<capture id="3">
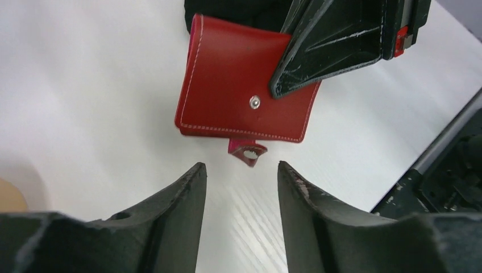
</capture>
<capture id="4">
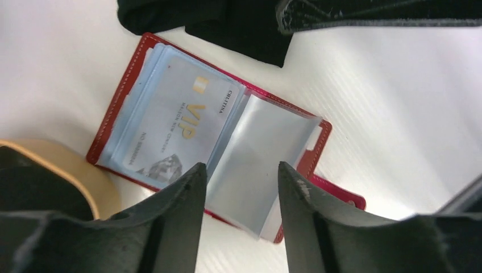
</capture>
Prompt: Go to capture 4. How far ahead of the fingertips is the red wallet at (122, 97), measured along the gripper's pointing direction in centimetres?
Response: 5.5 centimetres.

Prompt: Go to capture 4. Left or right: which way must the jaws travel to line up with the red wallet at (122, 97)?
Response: Left.

